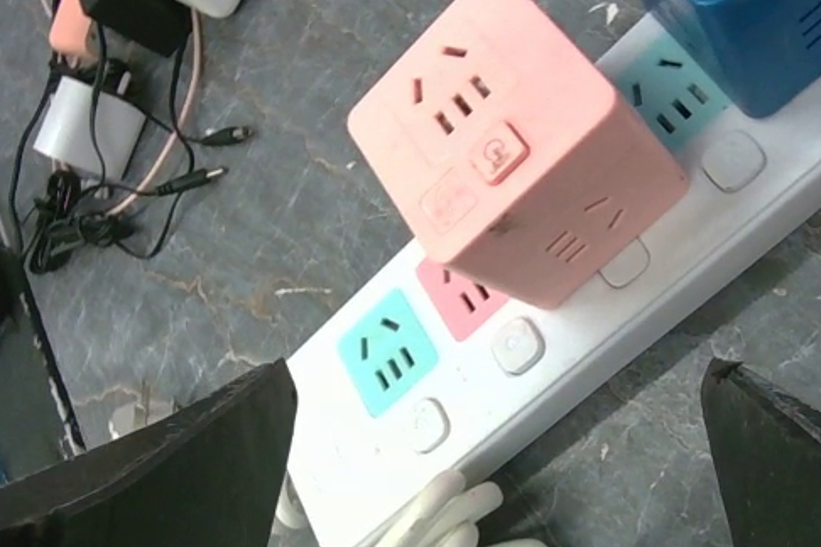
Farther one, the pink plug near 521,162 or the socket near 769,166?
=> The socket.
